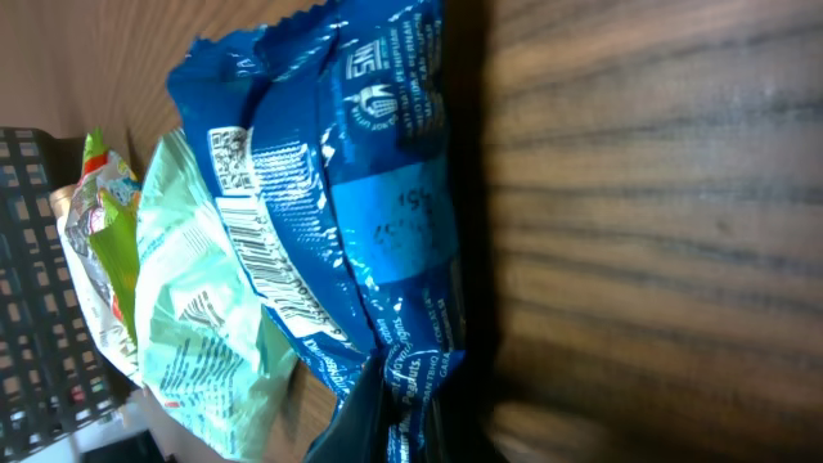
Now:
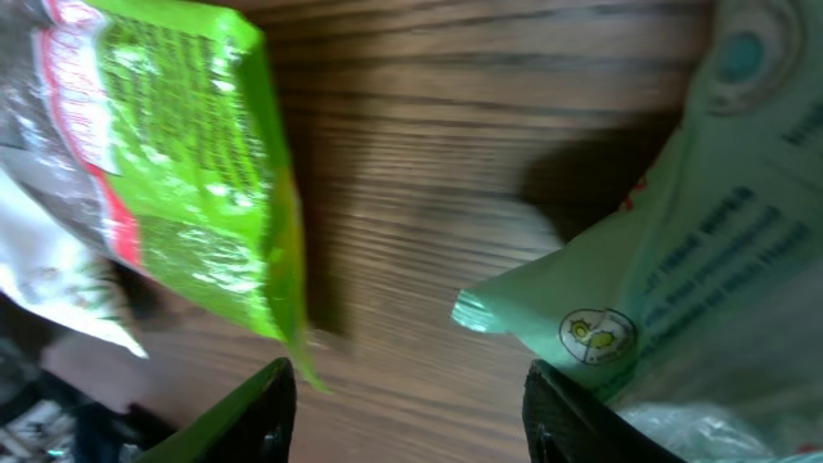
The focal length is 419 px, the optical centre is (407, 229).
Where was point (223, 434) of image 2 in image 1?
on the gripper
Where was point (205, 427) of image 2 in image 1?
on the gripper
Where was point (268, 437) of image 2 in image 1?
on the gripper
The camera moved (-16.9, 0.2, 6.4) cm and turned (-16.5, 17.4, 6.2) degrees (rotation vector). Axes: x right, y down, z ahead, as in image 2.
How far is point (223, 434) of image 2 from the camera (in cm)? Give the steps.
Same point in image 1: it moves with the camera, so can't triangulate
Estimated depth ≈ 6.1 cm
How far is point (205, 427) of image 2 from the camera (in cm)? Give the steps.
Same point in image 1: it moves with the camera, so can't triangulate
Estimated depth ≈ 6.3 cm
